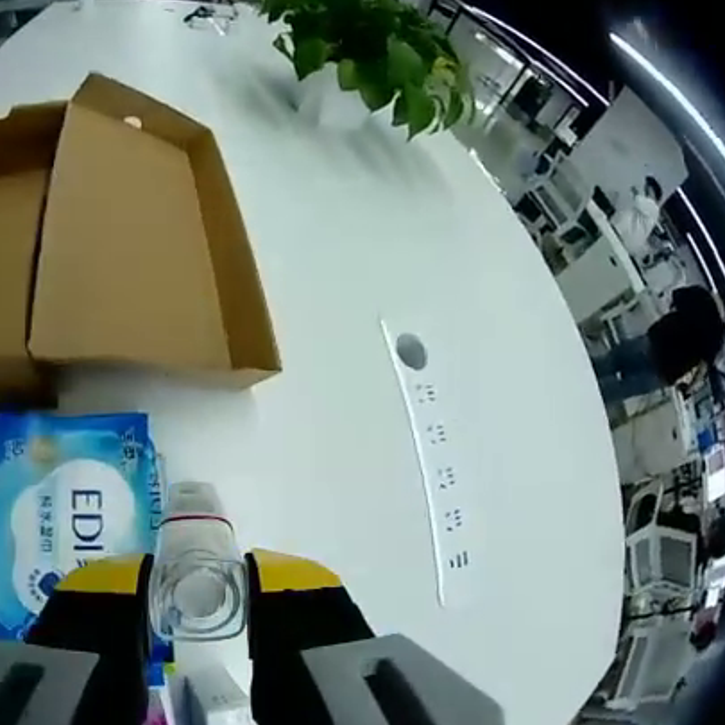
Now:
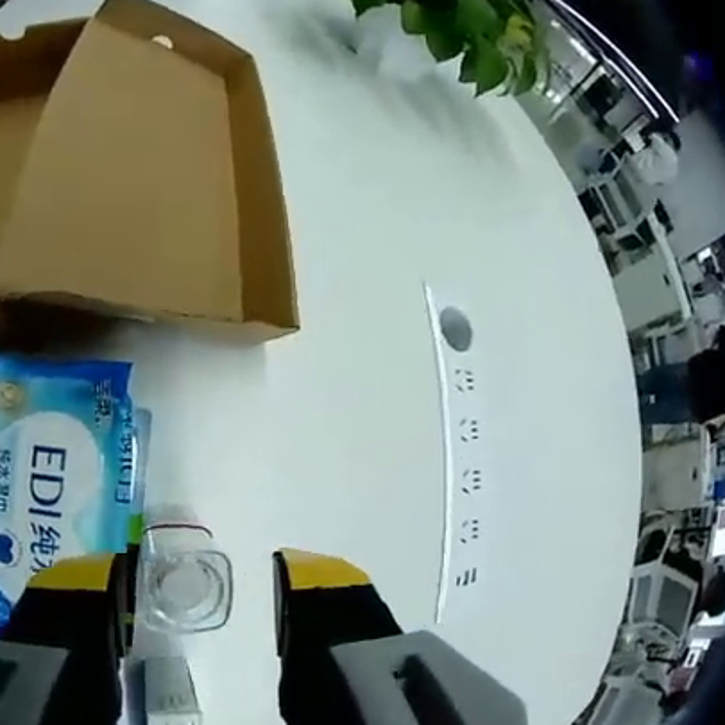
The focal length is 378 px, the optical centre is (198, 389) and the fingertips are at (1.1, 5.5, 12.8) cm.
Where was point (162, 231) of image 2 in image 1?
[159, 298]
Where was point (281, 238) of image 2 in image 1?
[256, 294]
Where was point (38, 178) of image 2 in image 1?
[57, 258]
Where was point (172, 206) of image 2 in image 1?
[164, 275]
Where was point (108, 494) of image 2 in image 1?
[142, 524]
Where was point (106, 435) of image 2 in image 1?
[134, 475]
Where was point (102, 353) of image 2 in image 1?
[115, 407]
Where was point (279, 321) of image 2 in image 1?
[263, 365]
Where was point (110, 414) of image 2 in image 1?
[135, 457]
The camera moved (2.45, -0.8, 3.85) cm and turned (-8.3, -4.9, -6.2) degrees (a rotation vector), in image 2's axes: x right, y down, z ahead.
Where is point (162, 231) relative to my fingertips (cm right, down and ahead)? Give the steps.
Match in image 1: (159, 298)
Lens distortion: small
With the camera's turn undone = (159, 298) rotated by (8.3, 4.9, 6.2) degrees = (204, 236)
Parallax in x = 204 − 162 = 42 px
Pixels from centre = 204 − 198 = 6 px
Depth = (focal length × move right − pixels from centre × move ahead) / parallax = (378 × 2.45 − 6 × 3.85) / 42 = (926.1 − 23.1) / 42 = 903 / 42 = 21.5 cm
Right of the camera ≈ -2.2 cm
Down from the camera ≈ -9.6 cm
Offset = (right, down, depth) − fingertips = (-2.2, -9.6, 21.5) − (1.1, 5.5, 12.8) = (-3.3, -15.1, 8.7) cm
Between the fingers? no
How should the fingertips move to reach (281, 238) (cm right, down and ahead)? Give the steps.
Match in image 1: (256, 294)
Lens distortion: too large to triangulate
Estimated depth ≈ 21.5 cm
Right of the camera ≈ 5.1 cm
Down from the camera ≈ -9.2 cm
Offset = (right, down, depth) − fingertips = (5.1, -9.2, 21.5) − (1.1, 5.5, 12.8) = (4.0, -14.7, 8.7) cm
Between the fingers? no
